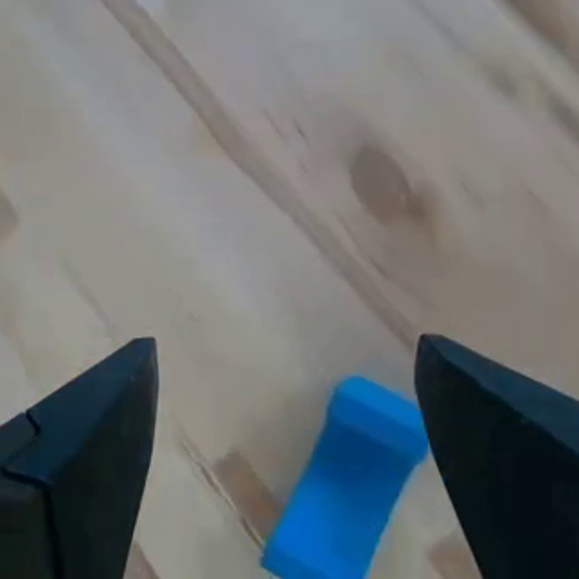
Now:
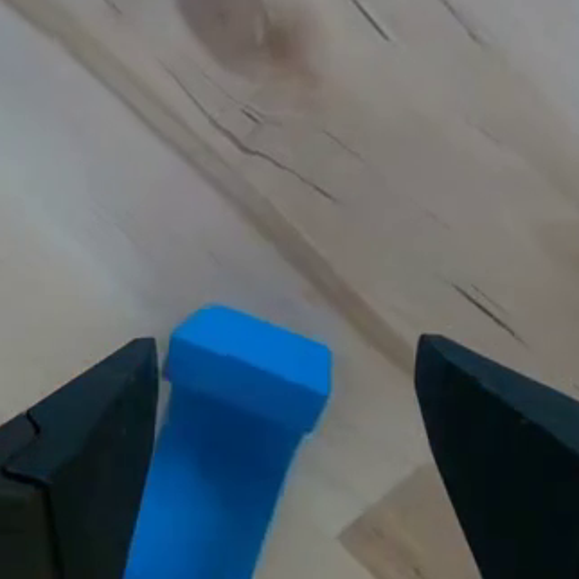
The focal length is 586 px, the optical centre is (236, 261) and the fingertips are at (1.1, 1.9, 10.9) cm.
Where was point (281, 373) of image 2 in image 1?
[395, 417]
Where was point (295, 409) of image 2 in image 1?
[408, 448]
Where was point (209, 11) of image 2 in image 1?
[371, 185]
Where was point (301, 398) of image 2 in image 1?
[410, 436]
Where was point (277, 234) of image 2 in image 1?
[402, 332]
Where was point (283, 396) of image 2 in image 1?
[400, 439]
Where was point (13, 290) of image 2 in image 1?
[216, 348]
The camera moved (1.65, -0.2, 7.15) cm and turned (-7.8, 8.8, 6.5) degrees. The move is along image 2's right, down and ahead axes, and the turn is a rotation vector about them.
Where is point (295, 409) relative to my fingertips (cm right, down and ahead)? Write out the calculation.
Match in image 1: (408, 448)
Lens distortion: small
Without the rotation = (408, 448) rotated by (7.8, -8.8, -6.5) degrees = (324, 344)
Parallax in y = 344 - 409 = -65 px
Pixels from centre = 344 - 261 = 83 px
Depth = (focal length * move down - pixels from centre * move ahead) / parallax = (586 * (-0.2) - 83 * 7.15) / (-65) = (-117.2 - 593.45) / (-65) = -710.65 / (-65) = 10.9 cm
Right of the camera = (x - centre x) * depth / focal length = (295 - 236) * 10.9 / 586 = 1.1 cm
Down from the camera = (y - centre y) * depth / focal length = (409 - 261) * 10.9 / 586 = 2.8 cm
Offset = (right, down, depth) - fingertips = (1.1, 2.8, 10.9) - (1.1, 1.9, 10.9) = (0.0, 0.9, 0.0) cm
Between the fingers? yes
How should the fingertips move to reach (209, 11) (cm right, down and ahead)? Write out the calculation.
Match in image 1: (371, 185)
Lens distortion: small
Without the rotation = (371, 185) rotated by (7.8, -8.8, -6.5) degrees = (267, 95)
Parallax in y = 95 - 11 = 84 px
Pixels from centre = 95 - 261 = -166 px
Depth = (focal length * move down - pixels from centre * move ahead) / parallax = (586 * (-0.2) - (-166) * 7.15) / 84 = (-117.2 - (-1186.9)) / 84 = 1069.7 / 84 = 12.7 cm
Right of the camera = (x - centre x) * depth / focal length = (209 - 236) * 12.7 / 586 = -0.6 cm
Down from the camera = (y - centre y) * depth / focal length = (11 - 261) * 12.7 / 586 = -5.4 cm
Offset = (right, down, depth) - fingertips = (-0.6, -5.4, 12.7) - (1.1, 1.9, 10.9) = (-1.7, -7.3, 1.8) cm
Between the fingers? no
